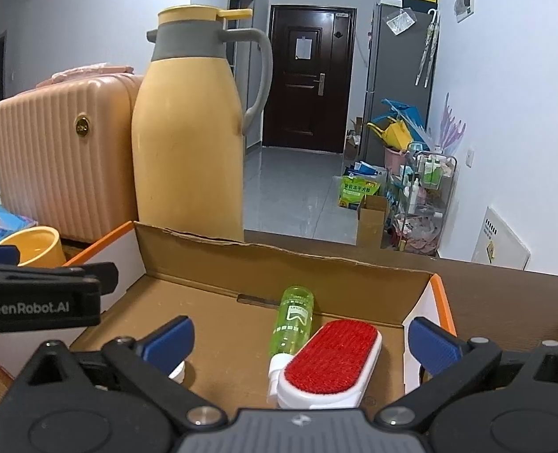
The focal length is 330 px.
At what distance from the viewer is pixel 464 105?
1589 mm

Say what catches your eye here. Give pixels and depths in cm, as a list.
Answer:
- green spray bottle [292, 318]: 27.1 cm
- red-faced white lint brush [332, 362]: 20.2 cm

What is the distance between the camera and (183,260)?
0.346 m

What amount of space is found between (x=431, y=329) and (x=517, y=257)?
1.056 meters

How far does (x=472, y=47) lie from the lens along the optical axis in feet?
4.665

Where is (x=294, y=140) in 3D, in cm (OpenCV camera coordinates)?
(20.8, -119.4, 447.9)

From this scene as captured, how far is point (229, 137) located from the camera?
35.6 centimetres

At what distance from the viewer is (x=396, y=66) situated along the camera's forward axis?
2403mm

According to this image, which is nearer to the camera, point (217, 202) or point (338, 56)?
point (217, 202)

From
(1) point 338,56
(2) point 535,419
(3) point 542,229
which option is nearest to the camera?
(2) point 535,419

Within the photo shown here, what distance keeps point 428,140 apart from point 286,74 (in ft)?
9.396

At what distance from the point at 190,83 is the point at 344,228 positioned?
220.5 centimetres

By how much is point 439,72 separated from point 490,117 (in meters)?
1.200

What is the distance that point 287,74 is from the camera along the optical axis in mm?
4168

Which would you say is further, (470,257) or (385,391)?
(470,257)

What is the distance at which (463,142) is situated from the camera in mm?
1575

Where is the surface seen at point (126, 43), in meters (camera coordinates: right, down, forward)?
(-1.343, -1.587, 2.315)

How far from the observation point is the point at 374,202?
2.094m
